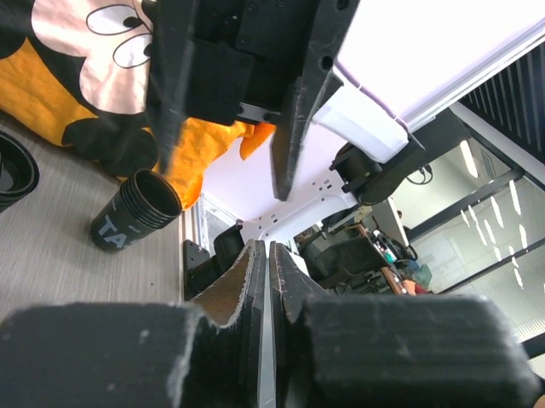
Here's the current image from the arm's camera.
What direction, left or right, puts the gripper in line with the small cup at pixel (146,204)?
The answer is left.
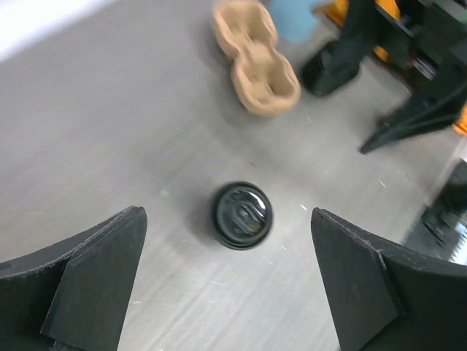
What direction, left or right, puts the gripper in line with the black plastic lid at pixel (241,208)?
The answer is right.
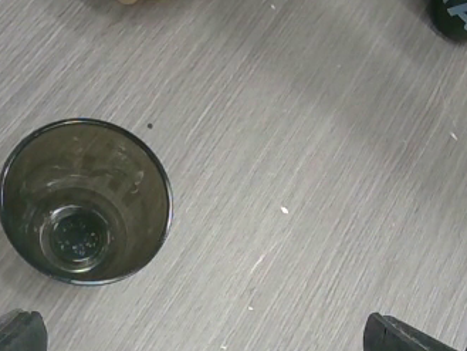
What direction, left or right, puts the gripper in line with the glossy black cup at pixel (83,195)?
The answer is left.
